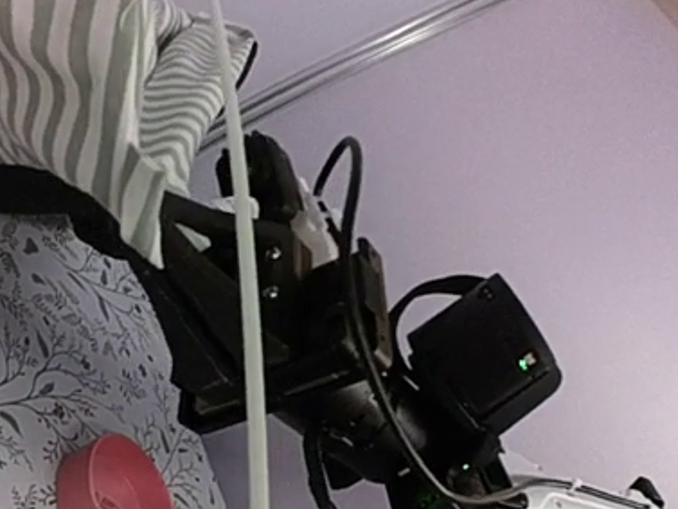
What depth does the camera see the surface at (x=669, y=292) at?
=> around 75.2 cm
Looking at this photo, what's the depth of the surface at (x=274, y=331)?
=> around 21.9 cm
how far the surface at (x=283, y=304) from the surface at (x=274, y=331)
=> around 1.4 cm
